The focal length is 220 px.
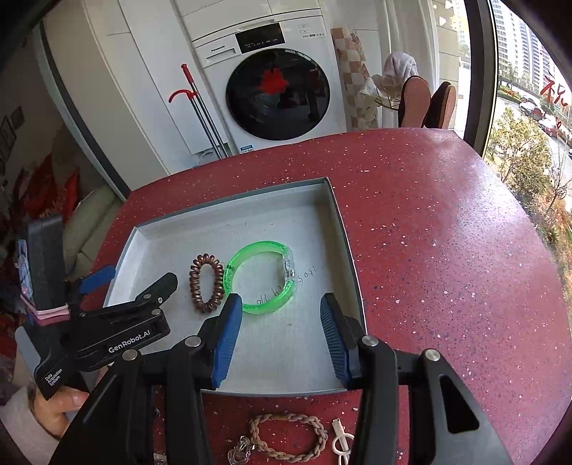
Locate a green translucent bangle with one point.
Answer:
(262,275)

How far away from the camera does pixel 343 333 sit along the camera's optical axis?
0.082 metres

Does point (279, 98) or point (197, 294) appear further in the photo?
point (279, 98)

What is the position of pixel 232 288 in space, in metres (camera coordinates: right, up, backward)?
(-0.048, -0.045, -0.216)

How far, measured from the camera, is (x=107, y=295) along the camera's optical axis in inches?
8.58

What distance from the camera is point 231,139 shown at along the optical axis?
1069 mm

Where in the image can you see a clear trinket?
(241,453)

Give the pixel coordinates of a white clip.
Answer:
[341,441]

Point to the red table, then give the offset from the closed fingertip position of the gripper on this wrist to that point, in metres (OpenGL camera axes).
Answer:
(447, 250), offset (0.176, 0.030, -0.054)

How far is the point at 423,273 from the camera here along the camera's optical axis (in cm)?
17.9

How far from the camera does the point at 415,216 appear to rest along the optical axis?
0.717 feet

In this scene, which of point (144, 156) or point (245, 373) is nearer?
point (245, 373)

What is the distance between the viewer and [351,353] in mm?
72

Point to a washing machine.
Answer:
(271, 82)

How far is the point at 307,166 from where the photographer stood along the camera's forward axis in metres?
0.321

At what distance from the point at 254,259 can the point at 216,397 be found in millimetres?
147

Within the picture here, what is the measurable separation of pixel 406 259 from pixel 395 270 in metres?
0.019

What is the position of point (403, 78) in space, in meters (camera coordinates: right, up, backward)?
(0.457, 0.615, -0.540)

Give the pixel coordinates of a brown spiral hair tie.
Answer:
(206,283)

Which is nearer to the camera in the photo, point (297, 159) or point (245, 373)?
point (245, 373)

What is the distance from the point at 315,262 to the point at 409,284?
3.74 inches

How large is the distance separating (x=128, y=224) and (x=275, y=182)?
315mm

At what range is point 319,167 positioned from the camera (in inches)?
12.31
